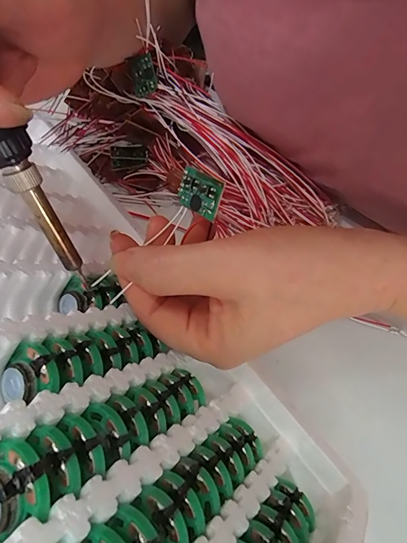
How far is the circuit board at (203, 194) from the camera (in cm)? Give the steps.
Edges: (179, 184), (219, 203)
True size ≈ 2.0 cm
Size in pixels = sqrt((219 - 179)^2 + (203 - 184)^2) = 44 px
Focal length ≈ 360 px
Depth = focal length * true size / size in pixels = 360 * 2.0 / 44 = 16.4 cm
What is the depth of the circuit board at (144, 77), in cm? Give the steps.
Edges: (142, 52), (147, 97)
True size ≈ 3.3 cm
Size in pixels = sqrt((147 - 142)^2 + (97 - 52)^2) = 45 px
Depth = focal length * true size / size in pixels = 360 * 3.3 / 45 = 26.4 cm
